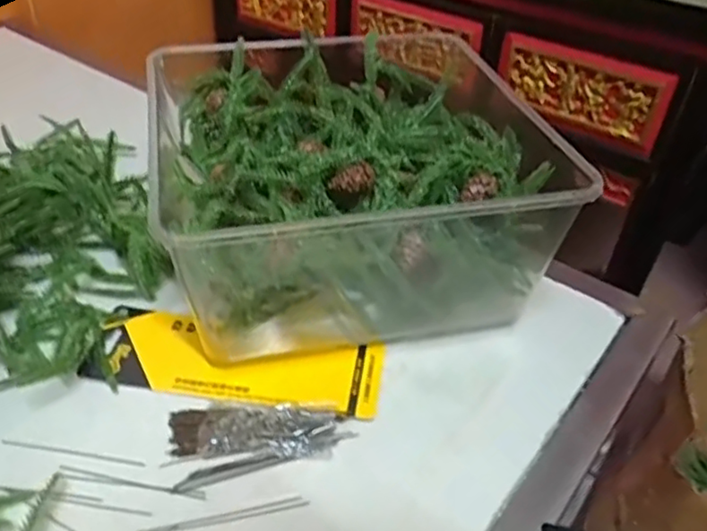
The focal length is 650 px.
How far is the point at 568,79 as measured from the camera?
93.3 cm

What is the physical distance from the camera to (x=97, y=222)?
59.4 cm

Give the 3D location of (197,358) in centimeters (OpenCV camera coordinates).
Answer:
(-12.0, 7.1, 49.1)

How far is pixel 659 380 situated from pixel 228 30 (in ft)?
3.273

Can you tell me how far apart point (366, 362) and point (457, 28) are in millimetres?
676

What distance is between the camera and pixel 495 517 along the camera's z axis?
411mm

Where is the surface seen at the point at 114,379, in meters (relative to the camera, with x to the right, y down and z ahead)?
(-0.175, 0.084, 0.468)

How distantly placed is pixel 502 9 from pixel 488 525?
76.6cm

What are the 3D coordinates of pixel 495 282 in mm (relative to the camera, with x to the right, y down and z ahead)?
(110, 14, 504)

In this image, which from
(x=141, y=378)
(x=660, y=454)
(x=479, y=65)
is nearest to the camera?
(x=141, y=378)

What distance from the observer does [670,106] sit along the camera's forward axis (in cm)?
89.2

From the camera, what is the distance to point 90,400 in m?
0.463

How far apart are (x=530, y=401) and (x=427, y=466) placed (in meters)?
0.102

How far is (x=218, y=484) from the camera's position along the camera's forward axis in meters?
0.412

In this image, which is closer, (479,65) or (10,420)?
(10,420)

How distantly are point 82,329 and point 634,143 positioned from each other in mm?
786

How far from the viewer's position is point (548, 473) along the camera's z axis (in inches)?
16.92

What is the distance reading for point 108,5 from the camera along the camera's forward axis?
124.8cm

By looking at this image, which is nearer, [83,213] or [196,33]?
[83,213]

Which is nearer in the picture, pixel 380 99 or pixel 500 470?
pixel 500 470

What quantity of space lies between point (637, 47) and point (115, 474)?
2.601ft

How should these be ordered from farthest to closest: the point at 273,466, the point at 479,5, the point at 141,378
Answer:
the point at 479,5, the point at 141,378, the point at 273,466

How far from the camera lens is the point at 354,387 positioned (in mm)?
473
